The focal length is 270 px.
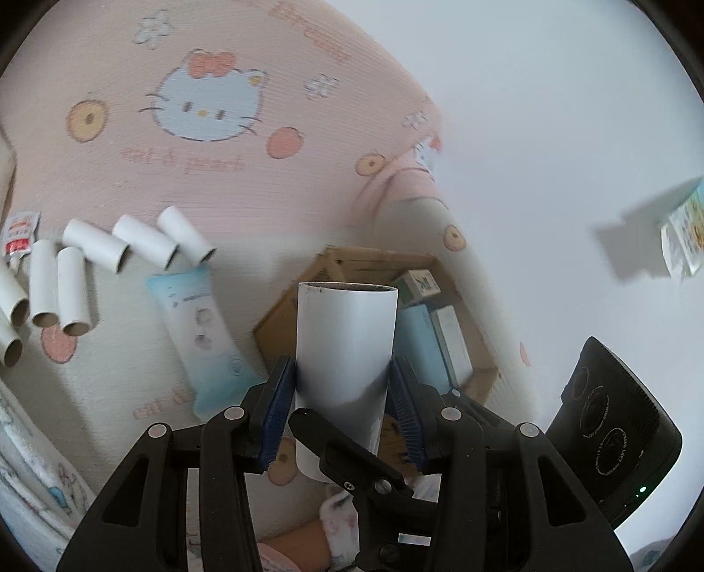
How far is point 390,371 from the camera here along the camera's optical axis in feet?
0.379

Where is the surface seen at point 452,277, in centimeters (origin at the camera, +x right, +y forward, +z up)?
(19.7, 46.9, 2.2)

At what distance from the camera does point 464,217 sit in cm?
56.3

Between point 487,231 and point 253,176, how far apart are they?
19.75 inches

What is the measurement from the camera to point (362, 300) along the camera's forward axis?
102 millimetres

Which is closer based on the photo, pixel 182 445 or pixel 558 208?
pixel 182 445

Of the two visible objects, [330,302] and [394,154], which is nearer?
[330,302]

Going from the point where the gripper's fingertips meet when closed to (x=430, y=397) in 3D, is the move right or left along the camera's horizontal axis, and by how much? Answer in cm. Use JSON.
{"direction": "right", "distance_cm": 3.0}

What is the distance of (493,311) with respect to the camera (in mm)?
441

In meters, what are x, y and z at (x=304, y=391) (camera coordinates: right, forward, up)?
(-0.018, 0.113, -0.045)

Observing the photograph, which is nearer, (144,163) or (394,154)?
(144,163)

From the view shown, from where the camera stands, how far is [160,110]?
0.250 m

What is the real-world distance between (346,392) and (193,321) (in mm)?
247

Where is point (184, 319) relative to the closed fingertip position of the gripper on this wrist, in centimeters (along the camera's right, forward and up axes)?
(-18.5, 14.1, 0.0)

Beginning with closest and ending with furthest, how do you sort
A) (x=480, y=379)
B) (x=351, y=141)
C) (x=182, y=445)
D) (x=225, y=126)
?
(x=182, y=445), (x=225, y=126), (x=480, y=379), (x=351, y=141)

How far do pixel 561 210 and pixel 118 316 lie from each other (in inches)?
31.72

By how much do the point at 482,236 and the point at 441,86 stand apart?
1.342ft

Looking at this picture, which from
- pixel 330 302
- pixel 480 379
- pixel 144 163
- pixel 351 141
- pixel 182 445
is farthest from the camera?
pixel 351 141

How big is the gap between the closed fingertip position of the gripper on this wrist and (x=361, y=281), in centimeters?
24.7

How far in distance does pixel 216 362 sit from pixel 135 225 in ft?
0.701

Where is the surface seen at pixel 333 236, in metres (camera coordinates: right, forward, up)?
(-0.027, 0.592, 0.118)

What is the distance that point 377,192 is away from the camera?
572 millimetres

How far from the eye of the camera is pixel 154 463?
5.0 cm

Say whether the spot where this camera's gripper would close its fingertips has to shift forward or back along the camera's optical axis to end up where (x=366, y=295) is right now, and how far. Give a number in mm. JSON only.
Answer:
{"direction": "back", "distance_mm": 29}

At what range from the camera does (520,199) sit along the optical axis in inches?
19.16

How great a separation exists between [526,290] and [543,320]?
7.6 cm

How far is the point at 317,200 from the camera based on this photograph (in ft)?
1.783
